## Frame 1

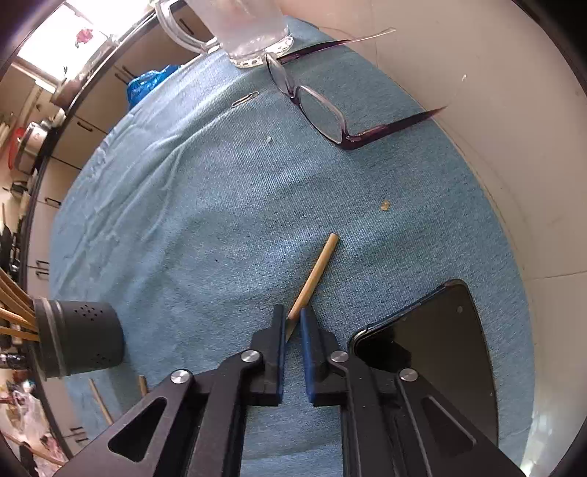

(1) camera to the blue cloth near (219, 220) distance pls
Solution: About 153 millimetres
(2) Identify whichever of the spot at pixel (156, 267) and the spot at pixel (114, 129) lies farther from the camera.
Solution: The spot at pixel (114, 129)
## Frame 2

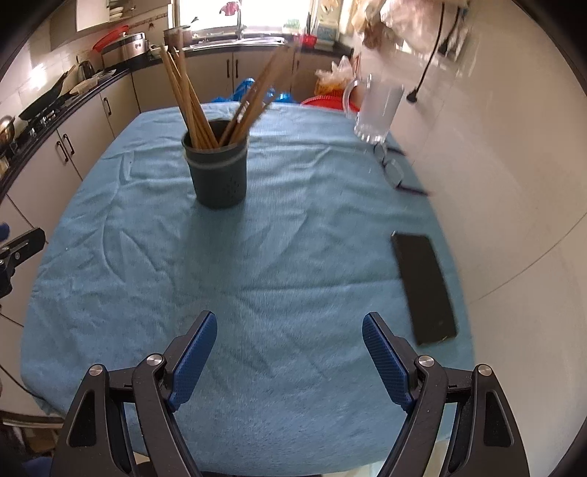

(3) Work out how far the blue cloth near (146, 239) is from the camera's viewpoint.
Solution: About 259 millimetres
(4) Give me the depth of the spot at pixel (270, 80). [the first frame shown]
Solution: About 164 millimetres
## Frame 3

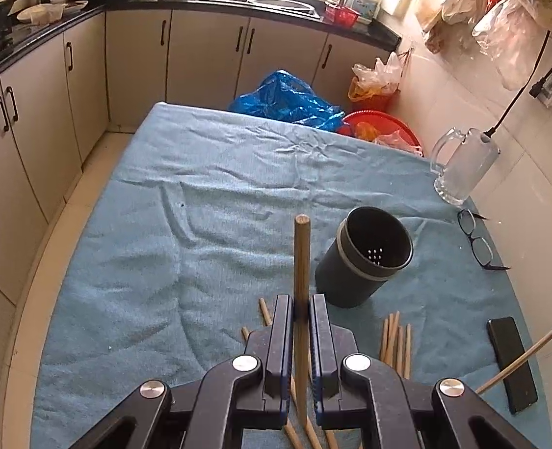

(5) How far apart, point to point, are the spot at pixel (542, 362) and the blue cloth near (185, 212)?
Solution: About 762 millimetres
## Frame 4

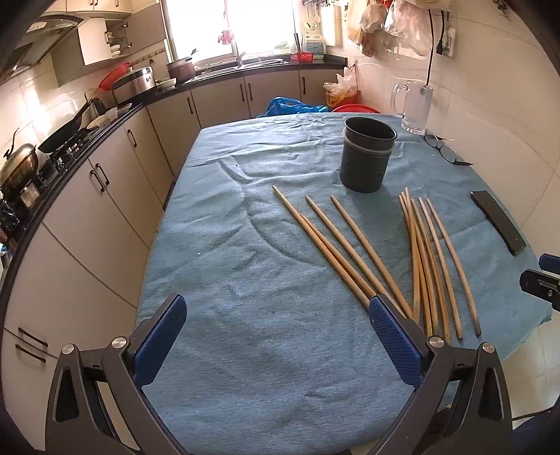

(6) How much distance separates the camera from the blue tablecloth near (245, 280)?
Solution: About 239 millimetres
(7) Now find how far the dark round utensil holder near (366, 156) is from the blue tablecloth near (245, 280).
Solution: About 230 millimetres
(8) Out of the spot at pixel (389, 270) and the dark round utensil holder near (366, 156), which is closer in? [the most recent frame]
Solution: The spot at pixel (389, 270)
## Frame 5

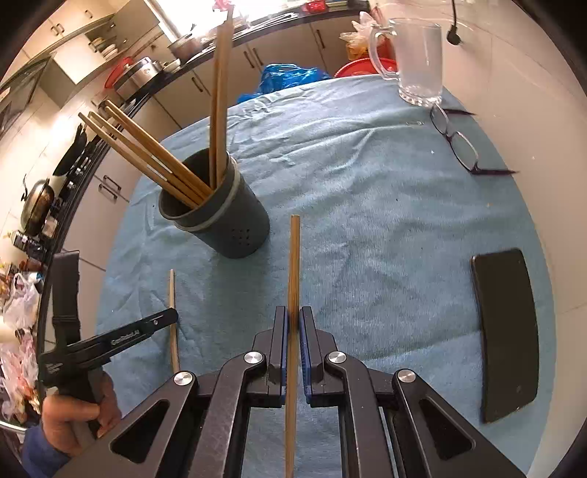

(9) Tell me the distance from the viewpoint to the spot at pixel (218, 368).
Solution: About 206 millimetres
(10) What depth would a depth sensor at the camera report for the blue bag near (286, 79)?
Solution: About 536 millimetres
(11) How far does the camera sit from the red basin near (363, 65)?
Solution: About 567 millimetres
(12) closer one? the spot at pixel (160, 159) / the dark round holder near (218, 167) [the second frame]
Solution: The dark round holder near (218, 167)
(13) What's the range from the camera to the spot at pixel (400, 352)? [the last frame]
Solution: About 162 millimetres
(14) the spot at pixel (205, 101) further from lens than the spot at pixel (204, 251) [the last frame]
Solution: Yes
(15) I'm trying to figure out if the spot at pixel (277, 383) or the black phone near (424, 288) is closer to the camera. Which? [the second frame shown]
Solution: The spot at pixel (277, 383)
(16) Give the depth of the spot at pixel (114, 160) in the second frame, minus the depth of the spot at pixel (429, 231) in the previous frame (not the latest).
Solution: 79 millimetres
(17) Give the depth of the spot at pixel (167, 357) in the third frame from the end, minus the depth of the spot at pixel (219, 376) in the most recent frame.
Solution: 200 millimetres
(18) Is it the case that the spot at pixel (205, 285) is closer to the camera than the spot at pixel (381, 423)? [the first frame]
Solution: No
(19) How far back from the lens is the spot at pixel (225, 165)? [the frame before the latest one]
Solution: About 402 millimetres
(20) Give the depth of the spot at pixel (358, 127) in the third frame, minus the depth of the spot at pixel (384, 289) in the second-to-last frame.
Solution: 750 millimetres
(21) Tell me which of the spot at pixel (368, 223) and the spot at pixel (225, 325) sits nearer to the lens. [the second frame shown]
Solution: The spot at pixel (225, 325)
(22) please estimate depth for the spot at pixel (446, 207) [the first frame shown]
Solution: About 109 millimetres
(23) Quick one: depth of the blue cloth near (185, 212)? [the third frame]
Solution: About 388 millimetres
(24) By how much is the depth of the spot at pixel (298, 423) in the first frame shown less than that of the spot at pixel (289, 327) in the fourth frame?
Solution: 86 millimetres
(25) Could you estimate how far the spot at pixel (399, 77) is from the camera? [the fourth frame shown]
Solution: About 663 millimetres
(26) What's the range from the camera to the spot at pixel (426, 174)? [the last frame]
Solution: About 216 millimetres
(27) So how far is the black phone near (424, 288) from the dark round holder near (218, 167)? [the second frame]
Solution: About 294 millimetres
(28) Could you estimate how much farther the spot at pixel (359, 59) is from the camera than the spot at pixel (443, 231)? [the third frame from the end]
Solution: About 781 millimetres
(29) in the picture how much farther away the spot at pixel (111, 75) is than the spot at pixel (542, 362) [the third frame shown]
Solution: About 872 millimetres
